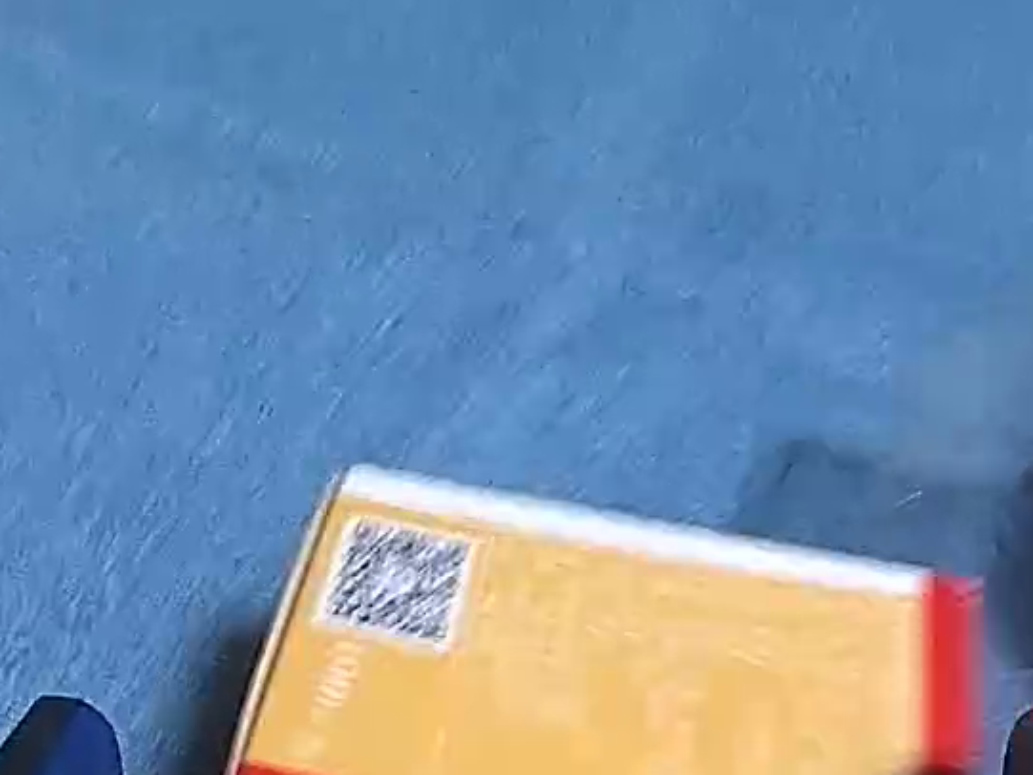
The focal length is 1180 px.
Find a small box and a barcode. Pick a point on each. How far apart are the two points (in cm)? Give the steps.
Small box: pixel (529, 737), depth ~ 11.8 cm
Barcode: pixel (390, 583), depth ~ 12.9 cm
Difference across the image ~ 2.1 cm
Depth difference = 12.9 - 11.8 = 1.1 cm
Straight-line distance = sqrt(difference across the image**2 + depth difference**2) = sqrt(2.1**2 + 1.1**2) = 2.4 cm
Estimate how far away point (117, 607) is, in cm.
17.0
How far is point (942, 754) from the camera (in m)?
0.12
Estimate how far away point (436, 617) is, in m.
0.13
